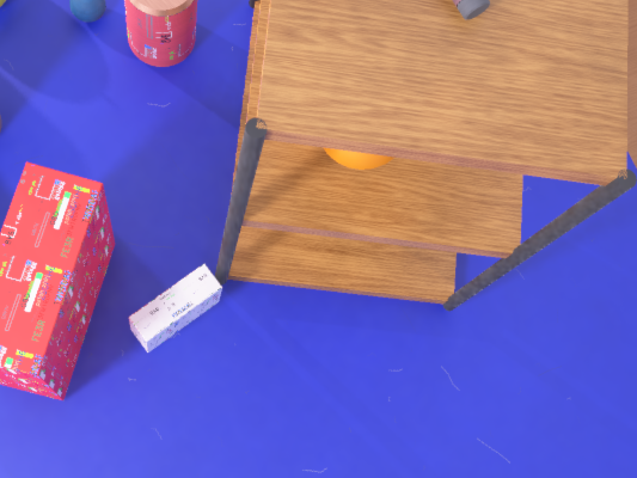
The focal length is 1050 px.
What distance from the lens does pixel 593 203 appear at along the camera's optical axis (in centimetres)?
65.5

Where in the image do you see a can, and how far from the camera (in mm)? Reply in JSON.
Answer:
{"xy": [160, 7], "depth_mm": 922}

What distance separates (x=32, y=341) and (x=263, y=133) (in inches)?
10.99

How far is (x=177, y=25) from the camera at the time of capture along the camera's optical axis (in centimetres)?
95.2

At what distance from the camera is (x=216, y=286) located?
92.2 cm

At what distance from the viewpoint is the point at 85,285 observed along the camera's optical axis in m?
0.870

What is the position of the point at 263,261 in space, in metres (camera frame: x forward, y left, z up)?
(0.988, 0.051, -0.021)

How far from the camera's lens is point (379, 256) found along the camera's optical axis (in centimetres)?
100.4

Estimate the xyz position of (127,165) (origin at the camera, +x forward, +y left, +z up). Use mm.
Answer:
(1010, 183, 71)

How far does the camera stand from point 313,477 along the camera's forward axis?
3.162 ft

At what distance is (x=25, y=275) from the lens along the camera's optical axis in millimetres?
777

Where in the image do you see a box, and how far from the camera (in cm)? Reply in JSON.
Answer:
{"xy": [41, 283], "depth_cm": 77.7}

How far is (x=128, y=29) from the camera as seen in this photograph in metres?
0.996
